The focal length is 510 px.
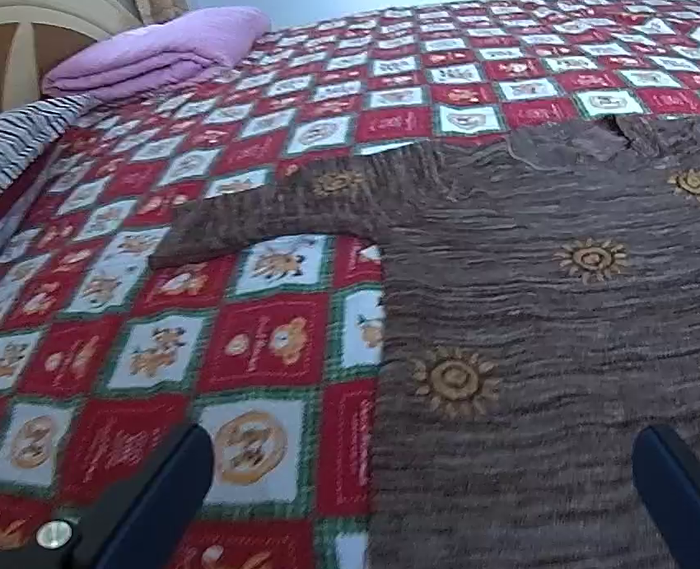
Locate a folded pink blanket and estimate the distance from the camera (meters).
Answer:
(162, 52), 1.027 meters

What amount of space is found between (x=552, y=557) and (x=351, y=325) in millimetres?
211

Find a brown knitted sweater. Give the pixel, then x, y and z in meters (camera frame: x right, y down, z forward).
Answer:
(615,348), at (0.168, 0.042, 0.288)

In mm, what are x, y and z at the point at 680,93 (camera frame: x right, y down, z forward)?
(455, -273, 559)

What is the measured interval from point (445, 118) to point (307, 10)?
70.91 inches

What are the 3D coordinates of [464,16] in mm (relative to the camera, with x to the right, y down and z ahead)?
(275, -689, 1135)

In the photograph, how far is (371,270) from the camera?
15.92 inches

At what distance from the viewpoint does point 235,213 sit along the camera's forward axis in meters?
0.527

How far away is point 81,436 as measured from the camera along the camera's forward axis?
325mm

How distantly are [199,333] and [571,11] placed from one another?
1168mm

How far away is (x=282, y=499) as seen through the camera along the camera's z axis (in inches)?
10.58

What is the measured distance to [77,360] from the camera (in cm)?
39.2

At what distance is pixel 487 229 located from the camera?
416 mm

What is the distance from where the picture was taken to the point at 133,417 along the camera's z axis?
33.3 cm

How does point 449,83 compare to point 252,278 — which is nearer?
point 252,278

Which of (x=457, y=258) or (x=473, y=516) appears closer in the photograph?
(x=473, y=516)

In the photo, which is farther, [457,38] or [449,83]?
[457,38]

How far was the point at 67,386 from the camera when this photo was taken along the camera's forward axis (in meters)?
0.369

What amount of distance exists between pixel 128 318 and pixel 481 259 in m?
0.310
